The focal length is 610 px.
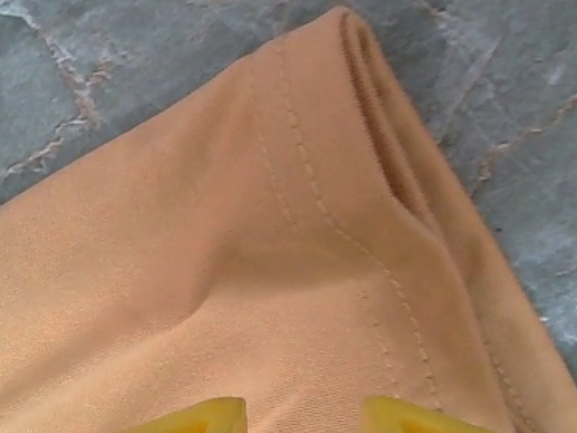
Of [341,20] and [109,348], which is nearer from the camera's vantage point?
[341,20]

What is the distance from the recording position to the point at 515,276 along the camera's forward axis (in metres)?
0.12

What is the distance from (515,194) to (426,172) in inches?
0.73

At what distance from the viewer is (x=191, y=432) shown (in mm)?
80

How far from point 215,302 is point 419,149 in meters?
0.05

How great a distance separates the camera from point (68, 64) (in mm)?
118

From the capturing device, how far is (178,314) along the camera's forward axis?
0.12 m

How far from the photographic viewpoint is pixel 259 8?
0.11m

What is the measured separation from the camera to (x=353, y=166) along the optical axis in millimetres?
109

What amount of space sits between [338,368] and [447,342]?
0.90 inches

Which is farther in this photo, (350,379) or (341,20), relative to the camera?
(350,379)

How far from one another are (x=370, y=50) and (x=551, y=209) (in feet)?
0.15

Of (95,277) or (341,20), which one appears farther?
(95,277)

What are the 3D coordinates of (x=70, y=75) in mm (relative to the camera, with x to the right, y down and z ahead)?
(-43, -28, 118)

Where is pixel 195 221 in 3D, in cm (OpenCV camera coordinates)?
(-1.8, 0.1, 11.9)

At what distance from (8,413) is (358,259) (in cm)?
8.6

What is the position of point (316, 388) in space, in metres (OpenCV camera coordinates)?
(0.006, 0.036, 0.126)

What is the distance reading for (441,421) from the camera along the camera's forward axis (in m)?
0.08

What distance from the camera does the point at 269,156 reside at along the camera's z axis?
11.2 cm

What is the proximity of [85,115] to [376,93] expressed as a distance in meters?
0.06

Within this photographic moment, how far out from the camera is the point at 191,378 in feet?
0.42
